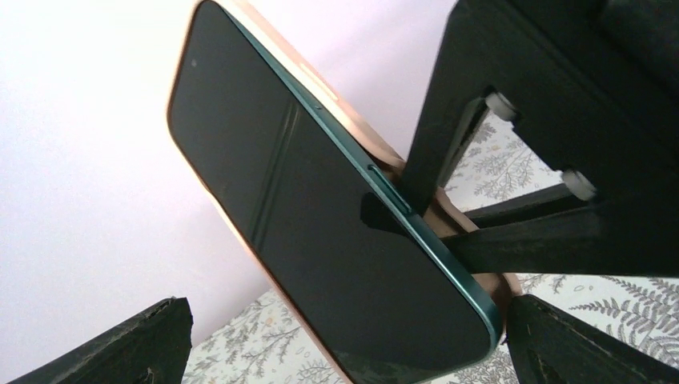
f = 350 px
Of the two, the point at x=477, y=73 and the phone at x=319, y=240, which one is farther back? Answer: The phone at x=319, y=240
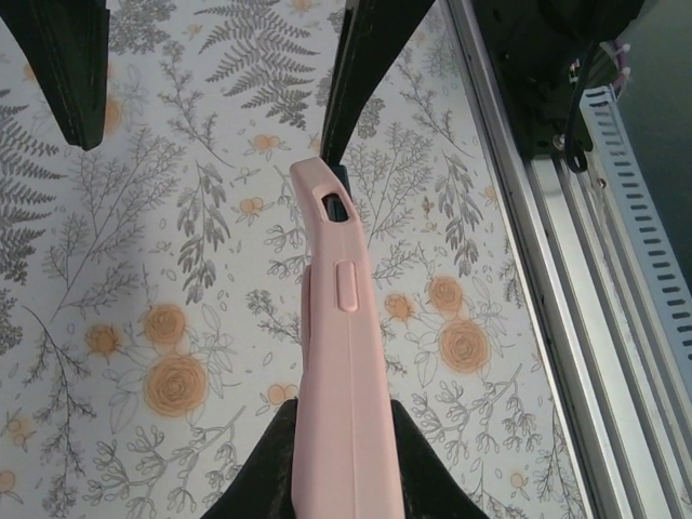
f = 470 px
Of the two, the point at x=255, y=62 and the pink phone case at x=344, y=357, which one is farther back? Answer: The point at x=255, y=62
